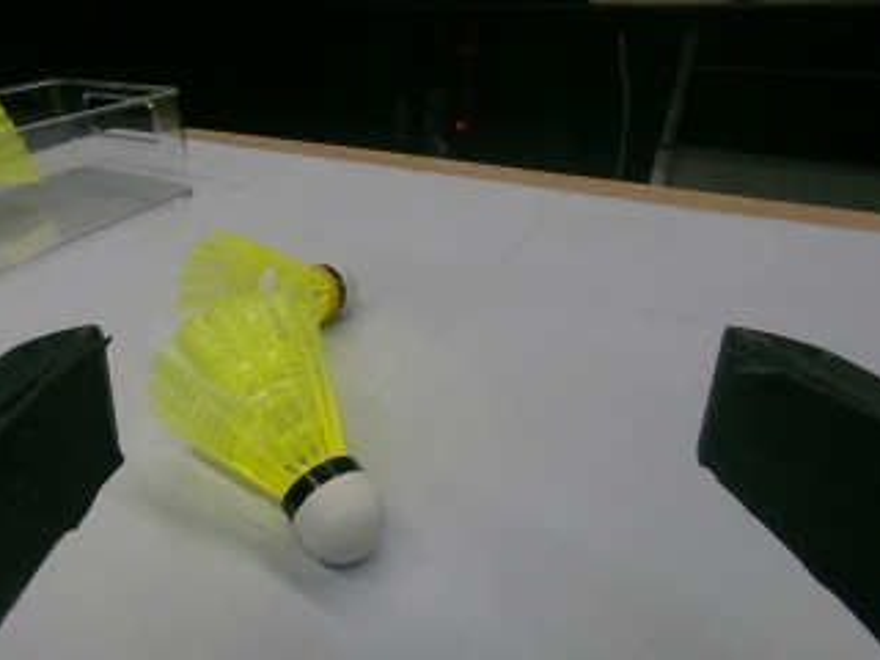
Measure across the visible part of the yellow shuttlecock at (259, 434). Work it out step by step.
Actual span ≈ 7.3 cm
Opposite edges: (213, 306), (295, 533)
Span in the image = √((295 - 213)² + (533 - 306)²) = 241 px
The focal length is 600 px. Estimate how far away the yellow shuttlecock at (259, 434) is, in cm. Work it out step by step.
Depth = focal length · actual span / span in the image = 600 · 7.3 / 241 = 18.2 cm
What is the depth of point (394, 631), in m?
0.158
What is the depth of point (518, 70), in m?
1.178
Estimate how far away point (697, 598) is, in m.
0.162
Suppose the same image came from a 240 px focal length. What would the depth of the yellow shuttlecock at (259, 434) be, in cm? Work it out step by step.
Depth = focal length · actual span / span in the image = 240 · 7.3 / 241 = 7.3 cm
